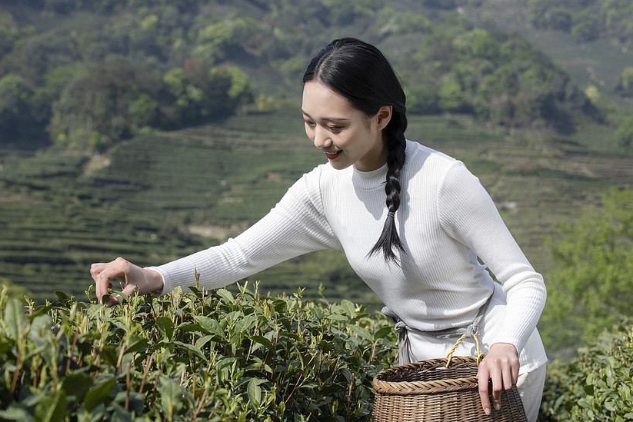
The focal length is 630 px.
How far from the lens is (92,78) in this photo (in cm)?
5654

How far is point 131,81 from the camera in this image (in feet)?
194

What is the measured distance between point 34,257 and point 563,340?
75.1 ft

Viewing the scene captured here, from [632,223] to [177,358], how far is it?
18861mm

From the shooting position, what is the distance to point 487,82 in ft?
225

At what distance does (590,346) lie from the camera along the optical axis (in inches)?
94.2

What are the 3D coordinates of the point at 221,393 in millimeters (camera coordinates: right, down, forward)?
(-124, 239, 821)

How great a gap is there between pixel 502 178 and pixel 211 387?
146 ft

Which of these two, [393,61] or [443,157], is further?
[393,61]

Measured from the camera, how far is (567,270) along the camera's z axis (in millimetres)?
17646

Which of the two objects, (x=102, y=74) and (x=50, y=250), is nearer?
(x=50, y=250)

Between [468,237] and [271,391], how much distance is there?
50 centimetres

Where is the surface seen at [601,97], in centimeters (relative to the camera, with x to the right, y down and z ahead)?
(3447, -1376, 7642)

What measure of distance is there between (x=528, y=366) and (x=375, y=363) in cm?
34

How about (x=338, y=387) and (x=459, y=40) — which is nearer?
(x=338, y=387)

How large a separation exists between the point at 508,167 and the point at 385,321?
46800 millimetres

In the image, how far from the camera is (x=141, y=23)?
260 feet

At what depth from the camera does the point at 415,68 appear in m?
74.3

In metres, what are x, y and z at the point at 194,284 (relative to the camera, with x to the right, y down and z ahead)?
(-0.26, 0.16, 1.36)

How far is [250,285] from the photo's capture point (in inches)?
58.3

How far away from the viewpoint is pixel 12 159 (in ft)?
166

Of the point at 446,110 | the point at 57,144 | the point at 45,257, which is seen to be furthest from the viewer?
the point at 446,110

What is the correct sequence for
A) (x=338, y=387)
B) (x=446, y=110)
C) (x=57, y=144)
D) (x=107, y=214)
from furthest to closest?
(x=446, y=110)
(x=57, y=144)
(x=107, y=214)
(x=338, y=387)
